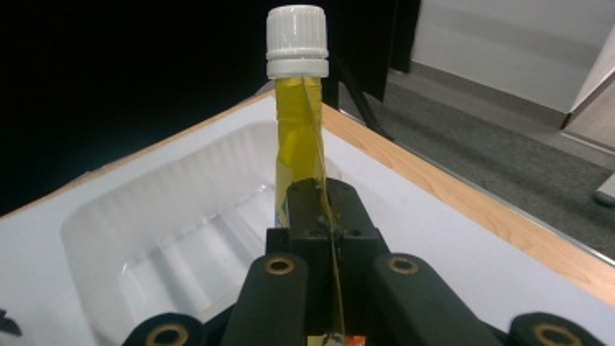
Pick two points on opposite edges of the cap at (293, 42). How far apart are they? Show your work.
Real size ≈ 1.9 cm
Opposite edges: (267, 42), (326, 42)
Size in pixels = 326 - 267 = 59 px
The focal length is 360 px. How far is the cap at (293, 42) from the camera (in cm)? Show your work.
Distance = focal length · real size / size in pixels = 360 · 1.9 / 59 = 11.6 cm
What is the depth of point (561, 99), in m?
1.415
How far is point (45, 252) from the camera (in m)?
0.415
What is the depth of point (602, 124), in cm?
145.4
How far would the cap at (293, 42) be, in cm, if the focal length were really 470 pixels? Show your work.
Distance = focal length · real size / size in pixels = 470 · 1.9 / 59 = 15.1 cm
